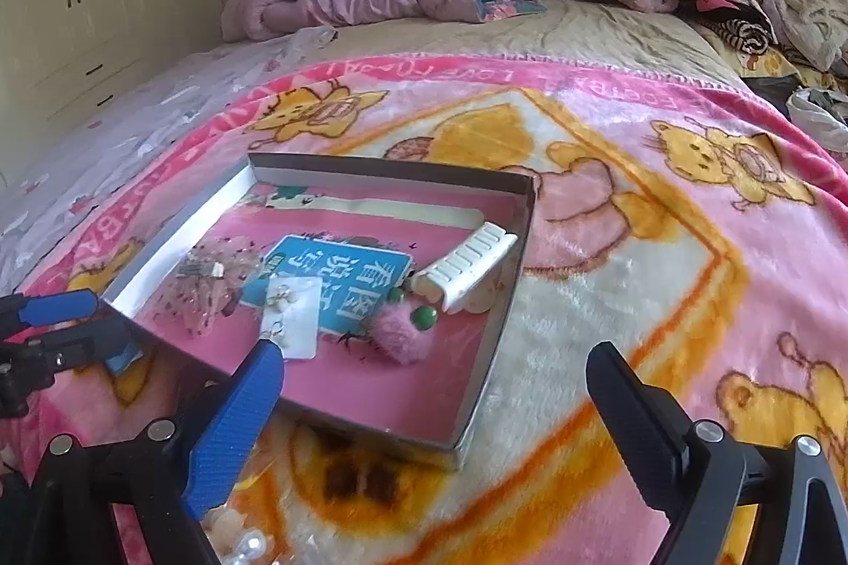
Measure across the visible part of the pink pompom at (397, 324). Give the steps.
Physical size ≈ 3.9 cm
Opposite edges: (384, 303), (418, 360)
Size in pixels = sqrt((418 - 384)^2 + (360 - 303)^2) = 66 px
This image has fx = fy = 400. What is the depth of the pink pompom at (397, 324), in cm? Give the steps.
Distance = focal length * physical size / size in pixels = 400 * 3.9 / 66 = 23.6 cm
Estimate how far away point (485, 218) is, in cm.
33.9
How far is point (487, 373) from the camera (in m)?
0.190
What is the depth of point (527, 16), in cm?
114.1
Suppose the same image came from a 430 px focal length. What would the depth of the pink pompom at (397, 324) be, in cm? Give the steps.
Distance = focal length * physical size / size in pixels = 430 * 3.9 / 66 = 25.4 cm
